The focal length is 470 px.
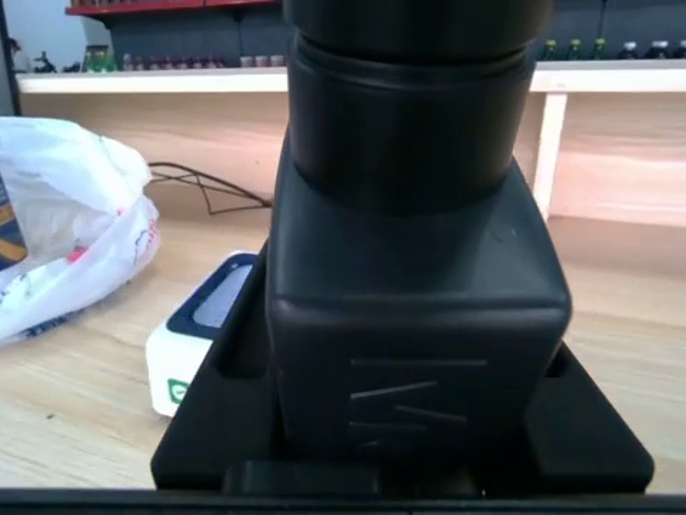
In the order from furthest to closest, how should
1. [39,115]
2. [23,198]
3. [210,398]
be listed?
[39,115]
[23,198]
[210,398]

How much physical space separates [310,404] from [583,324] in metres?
0.370

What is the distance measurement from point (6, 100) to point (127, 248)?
0.405m

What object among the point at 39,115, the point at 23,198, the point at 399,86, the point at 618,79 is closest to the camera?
the point at 399,86

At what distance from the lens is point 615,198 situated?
0.543 meters

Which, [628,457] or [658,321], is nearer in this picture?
[628,457]

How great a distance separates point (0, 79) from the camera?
65.0cm

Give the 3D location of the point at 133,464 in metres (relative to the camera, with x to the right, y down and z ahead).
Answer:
(-0.124, 0.123, 0.275)

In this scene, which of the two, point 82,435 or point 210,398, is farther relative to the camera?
point 82,435

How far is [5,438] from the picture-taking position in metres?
0.296

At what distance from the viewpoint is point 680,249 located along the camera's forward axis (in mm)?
481

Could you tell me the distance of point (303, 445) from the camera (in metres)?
0.072

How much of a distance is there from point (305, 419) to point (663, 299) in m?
0.438

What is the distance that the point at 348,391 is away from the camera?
6.4 centimetres

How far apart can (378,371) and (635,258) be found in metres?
0.500

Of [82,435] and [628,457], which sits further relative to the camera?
[82,435]

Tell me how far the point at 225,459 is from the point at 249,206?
613mm

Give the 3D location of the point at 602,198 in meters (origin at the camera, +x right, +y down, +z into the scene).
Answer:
(0.306, -0.070, 0.548)

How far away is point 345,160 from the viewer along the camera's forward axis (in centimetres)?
6.3

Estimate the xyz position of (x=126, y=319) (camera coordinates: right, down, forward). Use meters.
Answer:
(-0.192, 0.055, 0.411)

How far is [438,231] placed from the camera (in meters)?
0.064

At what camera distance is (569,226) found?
0.541 m

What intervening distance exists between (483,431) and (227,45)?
2290 mm
